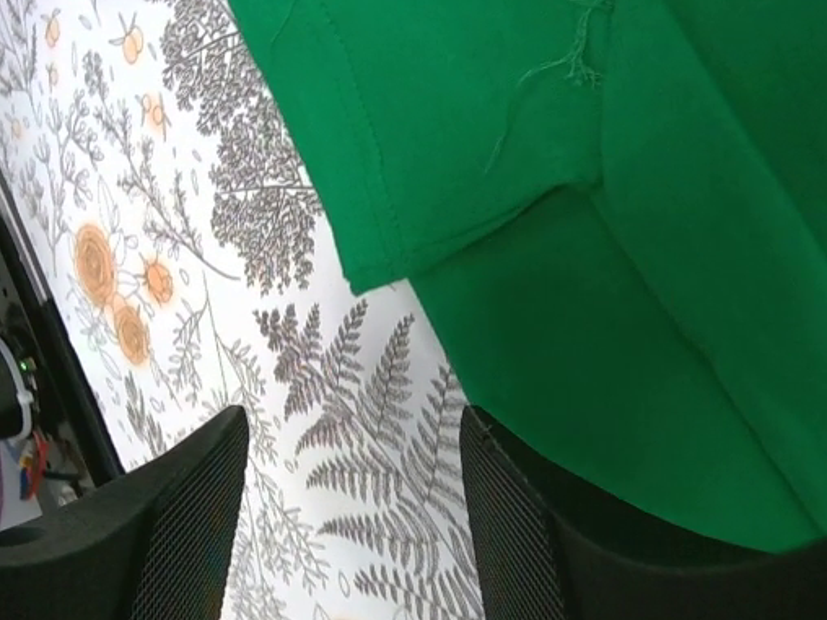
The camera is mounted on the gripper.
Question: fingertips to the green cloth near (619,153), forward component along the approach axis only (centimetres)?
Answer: Approx. 2.9 centimetres

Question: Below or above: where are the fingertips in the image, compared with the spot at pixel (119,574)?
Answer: Above

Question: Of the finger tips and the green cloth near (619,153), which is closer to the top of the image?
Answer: The green cloth near (619,153)

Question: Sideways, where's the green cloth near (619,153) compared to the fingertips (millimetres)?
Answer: Right 54 millimetres

